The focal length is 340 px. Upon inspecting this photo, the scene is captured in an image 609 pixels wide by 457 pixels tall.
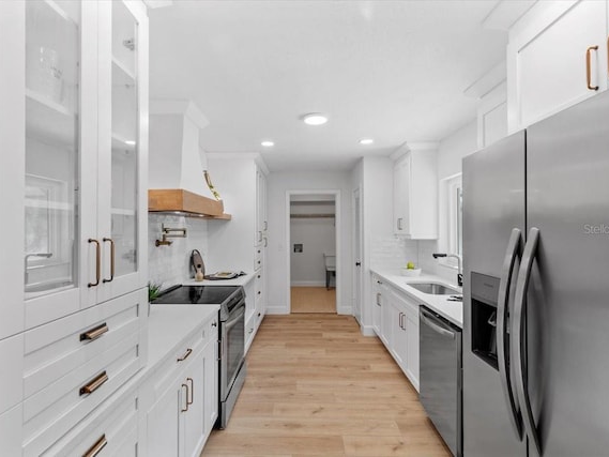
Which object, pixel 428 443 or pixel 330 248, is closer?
pixel 428 443

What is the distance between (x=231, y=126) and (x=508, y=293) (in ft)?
9.17

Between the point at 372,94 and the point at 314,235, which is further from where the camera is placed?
the point at 314,235

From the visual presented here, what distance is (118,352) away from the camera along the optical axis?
3.53 ft

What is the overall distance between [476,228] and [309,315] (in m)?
4.40

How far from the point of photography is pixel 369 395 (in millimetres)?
2852

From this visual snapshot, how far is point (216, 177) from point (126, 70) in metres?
3.29

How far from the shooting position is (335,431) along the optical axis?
2349mm

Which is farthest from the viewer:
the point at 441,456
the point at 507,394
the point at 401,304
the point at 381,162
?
the point at 381,162

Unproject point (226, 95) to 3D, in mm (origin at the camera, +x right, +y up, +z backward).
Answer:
(-577, 977, -2458)

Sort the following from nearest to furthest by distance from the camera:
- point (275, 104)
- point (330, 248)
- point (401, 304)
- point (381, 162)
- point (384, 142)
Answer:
point (275, 104) → point (401, 304) → point (384, 142) → point (381, 162) → point (330, 248)

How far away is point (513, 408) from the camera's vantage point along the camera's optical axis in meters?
1.08

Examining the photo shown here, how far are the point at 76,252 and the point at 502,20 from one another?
6.34 ft

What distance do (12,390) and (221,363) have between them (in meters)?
1.77

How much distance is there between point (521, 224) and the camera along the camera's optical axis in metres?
1.12

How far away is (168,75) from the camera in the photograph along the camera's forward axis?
2.11 metres

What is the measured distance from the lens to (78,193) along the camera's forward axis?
884 mm

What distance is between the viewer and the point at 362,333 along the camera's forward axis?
455cm

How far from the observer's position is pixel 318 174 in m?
5.63

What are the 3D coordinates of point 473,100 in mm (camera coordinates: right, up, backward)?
(1286, 978, -2596)

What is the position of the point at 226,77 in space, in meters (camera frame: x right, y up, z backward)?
(-0.51, 0.97, -2.15)

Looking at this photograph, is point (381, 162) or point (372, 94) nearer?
point (372, 94)

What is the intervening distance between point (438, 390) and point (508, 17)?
2.12 meters
